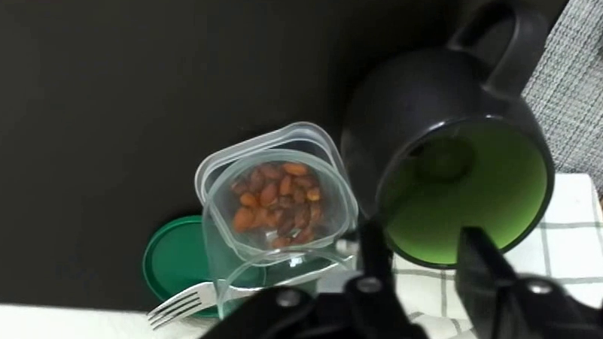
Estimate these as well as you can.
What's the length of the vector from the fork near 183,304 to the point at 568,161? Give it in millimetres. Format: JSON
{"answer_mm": 297}
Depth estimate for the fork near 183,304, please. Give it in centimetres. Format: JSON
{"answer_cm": 41.0}
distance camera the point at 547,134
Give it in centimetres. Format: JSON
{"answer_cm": 37.1}
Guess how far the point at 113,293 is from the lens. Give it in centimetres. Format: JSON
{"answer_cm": 41.4}
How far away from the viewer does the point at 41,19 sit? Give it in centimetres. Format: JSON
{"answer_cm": 31.1}
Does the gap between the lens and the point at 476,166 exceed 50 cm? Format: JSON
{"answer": false}
